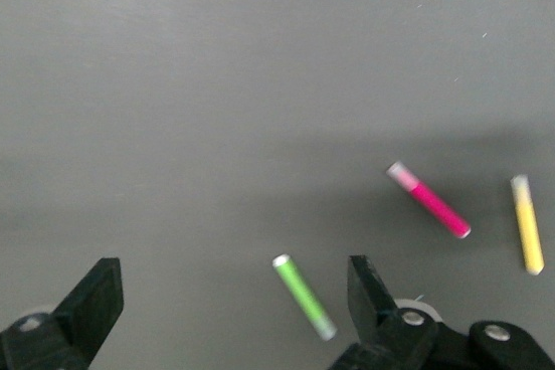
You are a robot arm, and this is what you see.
Prompt: From the jaws, how far left or right is the green pen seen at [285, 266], in cm?
Response: 4.0 centimetres right

Prompt: gap between jaw tips and the pink marker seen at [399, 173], in cm?
Response: 35.2 centimetres

Prompt: What is the projected distance from the fingertips to the green pen along the approach direction, in cm?
Response: 30.7 centimetres

